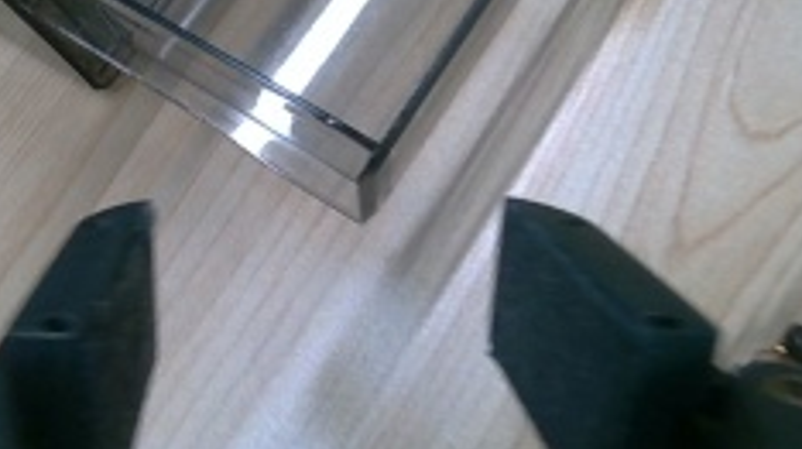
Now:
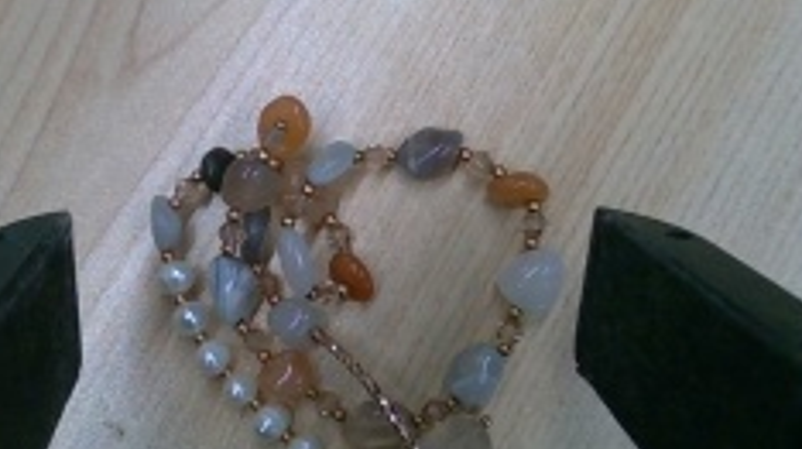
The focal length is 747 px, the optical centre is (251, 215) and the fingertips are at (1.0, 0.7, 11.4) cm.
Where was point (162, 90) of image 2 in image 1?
[714, 268]
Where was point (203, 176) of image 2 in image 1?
[790, 349]
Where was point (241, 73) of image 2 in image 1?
[793, 256]
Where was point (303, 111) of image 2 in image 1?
out of view
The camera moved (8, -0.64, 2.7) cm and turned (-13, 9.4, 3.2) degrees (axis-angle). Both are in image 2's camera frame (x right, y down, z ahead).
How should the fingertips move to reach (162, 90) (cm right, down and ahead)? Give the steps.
In image 1: (714, 268)
Lens distortion: small
With the camera's turn undone = (714, 268) rotated by (13, -9.4, -3.2) degrees = (561, 79)
Shift in x = 561 - 162 = 399 px
Pixels from centre = 561 - 251 = 310 px
Depth = (focal length * move right - pixels from centre * move ahead) / shift = (747 * 8 - 310 * 2.7) / 399 = (5976 - 837) / 399 = 5139 / 399 = 12.9 cm
Right of the camera = (x - centre x) * depth / focal length = (162 - 251) * 12.9 / 747 = -1.5 cm
Down from the camera = (y - centre y) * depth / focal length = (90 - 215) * 12.9 / 747 = -2.2 cm
Offset = (right, down, depth) - fingertips = (-1.5, -2.2, 12.9) - (1.0, 0.7, 11.4) = (-2.5, -2.9, 1.5) cm
Between the fingers? no
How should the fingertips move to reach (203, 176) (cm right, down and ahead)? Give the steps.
In image 1: (790, 349)
Lens distortion: small
With the camera's turn undone = (790, 349) rotated by (13, -9.4, -3.2) degrees = (619, 149)
Shift in x = 619 - 203 = 416 px
Pixels from centre = 619 - 251 = 368 px
Depth = (focal length * move right - pixels from centre * move ahead) / shift = (747 * 8 - 368 * 2.7) / 416 = (5976 - 993.6) / 416 = 4982.4 / 416 = 12.0 cm
Right of the camera = (x - centre x) * depth / focal length = (203 - 251) * 12.0 / 747 = -0.8 cm
Down from the camera = (y - centre y) * depth / focal length = (176 - 215) * 12.0 / 747 = -0.6 cm
Offset = (right, down, depth) - fingertips = (-0.8, -0.6, 12.0) - (1.0, 0.7, 11.4) = (-1.8, -1.3, 0.6) cm
Between the fingers? maybe
